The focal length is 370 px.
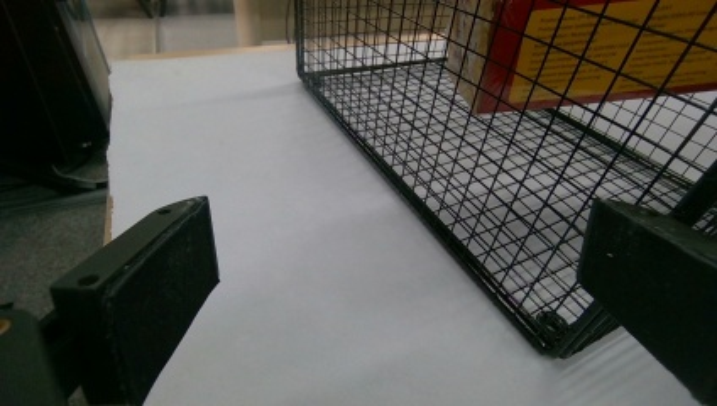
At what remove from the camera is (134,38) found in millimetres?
2007

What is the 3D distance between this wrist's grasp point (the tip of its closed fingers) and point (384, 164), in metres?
0.16

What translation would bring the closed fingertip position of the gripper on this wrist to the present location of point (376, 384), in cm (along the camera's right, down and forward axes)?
(-0.2, 7.6, 4.6)

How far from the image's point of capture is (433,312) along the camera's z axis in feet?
0.61

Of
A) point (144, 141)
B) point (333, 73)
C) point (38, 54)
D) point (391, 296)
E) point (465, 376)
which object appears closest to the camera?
point (465, 376)

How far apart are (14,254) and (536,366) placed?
132.5 centimetres

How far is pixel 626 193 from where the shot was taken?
0.28 meters

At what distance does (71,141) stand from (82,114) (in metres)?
0.10

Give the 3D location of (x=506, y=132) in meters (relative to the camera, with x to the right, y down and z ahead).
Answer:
(0.138, -0.066, 0.342)

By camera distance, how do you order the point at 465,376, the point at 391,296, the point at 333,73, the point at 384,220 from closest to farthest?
the point at 465,376, the point at 391,296, the point at 384,220, the point at 333,73

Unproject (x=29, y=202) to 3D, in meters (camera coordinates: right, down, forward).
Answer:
(-1.044, -0.004, 1.155)

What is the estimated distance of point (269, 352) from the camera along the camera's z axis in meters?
0.17

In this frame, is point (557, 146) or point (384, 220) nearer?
point (384, 220)

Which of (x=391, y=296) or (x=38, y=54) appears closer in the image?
(x=391, y=296)

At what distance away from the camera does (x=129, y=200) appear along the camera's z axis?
23.6 cm

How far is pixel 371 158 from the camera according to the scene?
0.28 meters

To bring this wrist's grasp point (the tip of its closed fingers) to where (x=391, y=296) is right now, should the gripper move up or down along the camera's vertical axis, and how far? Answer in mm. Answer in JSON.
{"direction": "down", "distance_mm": 47}

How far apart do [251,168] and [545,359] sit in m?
0.22

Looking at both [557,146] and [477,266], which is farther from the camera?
[557,146]

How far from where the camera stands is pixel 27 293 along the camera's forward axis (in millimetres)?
918

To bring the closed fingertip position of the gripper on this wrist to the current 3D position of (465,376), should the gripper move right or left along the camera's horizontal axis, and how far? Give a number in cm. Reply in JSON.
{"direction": "right", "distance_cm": 3.8}

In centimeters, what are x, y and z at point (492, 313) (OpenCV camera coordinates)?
(6.9, 5.7, 18.8)

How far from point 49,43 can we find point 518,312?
142.0 cm

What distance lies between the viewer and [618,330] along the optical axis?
0.604 ft

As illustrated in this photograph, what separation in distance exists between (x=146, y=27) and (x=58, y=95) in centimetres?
125.6

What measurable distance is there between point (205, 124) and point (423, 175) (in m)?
0.19

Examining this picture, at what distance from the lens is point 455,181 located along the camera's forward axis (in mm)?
272
